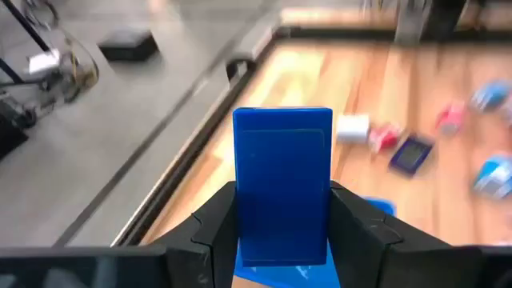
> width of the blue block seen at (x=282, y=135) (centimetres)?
3.3
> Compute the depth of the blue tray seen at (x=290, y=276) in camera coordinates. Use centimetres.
25.7
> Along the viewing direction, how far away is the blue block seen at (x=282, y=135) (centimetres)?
8.9
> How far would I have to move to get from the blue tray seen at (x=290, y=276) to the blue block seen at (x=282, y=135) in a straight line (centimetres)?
21.6
